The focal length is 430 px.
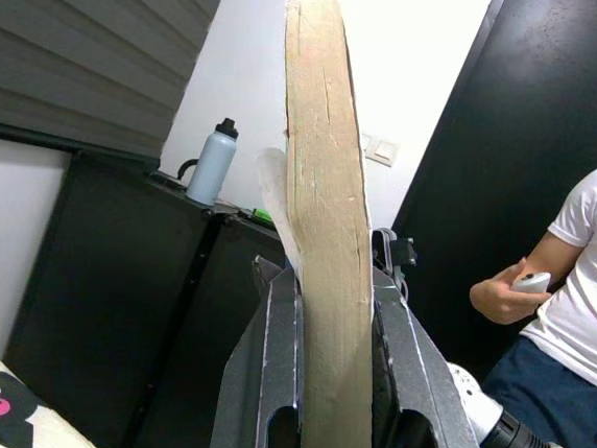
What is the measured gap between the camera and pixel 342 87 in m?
0.102

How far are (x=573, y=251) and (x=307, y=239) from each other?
103.4 cm

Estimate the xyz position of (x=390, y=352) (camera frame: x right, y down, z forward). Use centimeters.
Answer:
(1.5, 2.1, 7.1)

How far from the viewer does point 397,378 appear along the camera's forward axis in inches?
2.68

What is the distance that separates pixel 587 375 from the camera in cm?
85.6

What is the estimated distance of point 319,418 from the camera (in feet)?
0.261

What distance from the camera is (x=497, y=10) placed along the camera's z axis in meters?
1.181

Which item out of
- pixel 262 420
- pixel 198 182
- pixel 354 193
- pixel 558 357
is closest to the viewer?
pixel 262 420

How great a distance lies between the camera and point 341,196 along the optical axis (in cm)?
9.0

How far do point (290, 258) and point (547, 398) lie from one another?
3.189ft

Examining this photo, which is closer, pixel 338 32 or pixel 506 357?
pixel 338 32

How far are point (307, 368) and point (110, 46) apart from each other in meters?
1.174

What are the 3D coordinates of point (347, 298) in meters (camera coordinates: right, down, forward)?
(0.009, 0.014, 0.083)

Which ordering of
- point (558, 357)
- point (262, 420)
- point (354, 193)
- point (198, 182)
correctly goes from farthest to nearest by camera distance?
point (198, 182)
point (558, 357)
point (354, 193)
point (262, 420)

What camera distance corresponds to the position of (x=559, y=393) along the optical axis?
85.3 cm

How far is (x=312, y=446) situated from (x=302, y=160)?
0.058 m

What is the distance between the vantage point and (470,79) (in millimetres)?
1201

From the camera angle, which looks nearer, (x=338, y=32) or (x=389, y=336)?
(x=389, y=336)

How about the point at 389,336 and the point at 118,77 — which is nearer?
the point at 389,336

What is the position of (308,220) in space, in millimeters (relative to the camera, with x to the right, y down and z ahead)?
(2, -1, 90)

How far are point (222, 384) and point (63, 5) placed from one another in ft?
3.535

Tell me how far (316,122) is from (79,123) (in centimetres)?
115.0

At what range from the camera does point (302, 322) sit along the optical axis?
0.079 meters
